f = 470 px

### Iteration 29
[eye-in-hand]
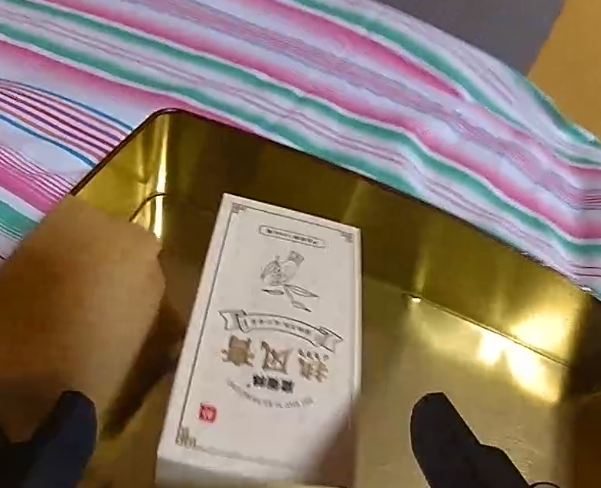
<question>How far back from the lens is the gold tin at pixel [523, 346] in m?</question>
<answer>0.224 meters.</answer>
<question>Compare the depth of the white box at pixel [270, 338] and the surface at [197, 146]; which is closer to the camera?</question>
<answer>The white box at pixel [270, 338], it seems.</answer>
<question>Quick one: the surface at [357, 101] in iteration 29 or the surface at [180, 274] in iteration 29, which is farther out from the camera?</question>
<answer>The farther one is the surface at [357, 101] in iteration 29.</answer>
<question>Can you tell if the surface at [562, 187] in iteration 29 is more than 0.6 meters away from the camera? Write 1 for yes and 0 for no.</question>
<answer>0</answer>

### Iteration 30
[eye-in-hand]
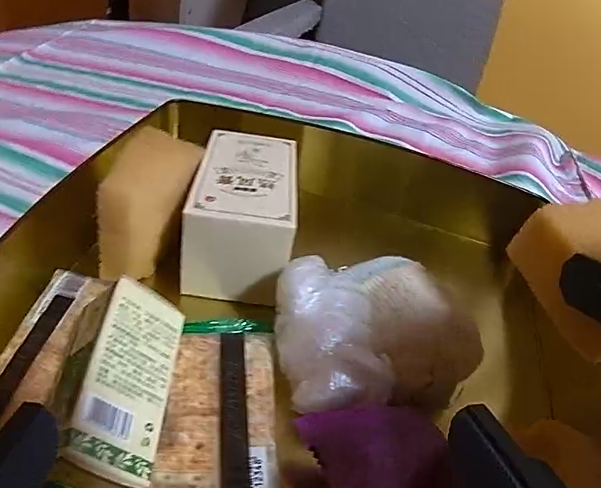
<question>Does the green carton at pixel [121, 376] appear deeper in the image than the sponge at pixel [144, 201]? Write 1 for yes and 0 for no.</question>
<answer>0</answer>
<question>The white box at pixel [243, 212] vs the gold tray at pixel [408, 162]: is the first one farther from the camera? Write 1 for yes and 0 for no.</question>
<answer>0</answer>
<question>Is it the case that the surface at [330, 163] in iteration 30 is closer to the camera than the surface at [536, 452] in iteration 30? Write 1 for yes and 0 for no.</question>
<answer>0</answer>
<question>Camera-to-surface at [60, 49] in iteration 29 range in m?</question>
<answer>The depth is 0.275 meters.</answer>
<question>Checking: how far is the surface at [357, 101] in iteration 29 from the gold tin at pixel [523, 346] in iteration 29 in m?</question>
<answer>Estimated: 0.194 meters.</answer>
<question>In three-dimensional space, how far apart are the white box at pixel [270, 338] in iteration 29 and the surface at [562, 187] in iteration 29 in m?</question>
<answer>Around 0.314 meters.</answer>
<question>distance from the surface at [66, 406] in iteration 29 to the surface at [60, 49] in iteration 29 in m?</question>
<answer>Approximately 0.279 meters.</answer>
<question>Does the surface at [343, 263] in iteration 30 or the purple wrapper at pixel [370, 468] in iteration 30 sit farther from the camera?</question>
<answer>The surface at [343, 263] in iteration 30, I'd say.</answer>
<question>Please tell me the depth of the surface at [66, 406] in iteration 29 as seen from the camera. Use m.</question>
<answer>0.087 meters.</answer>
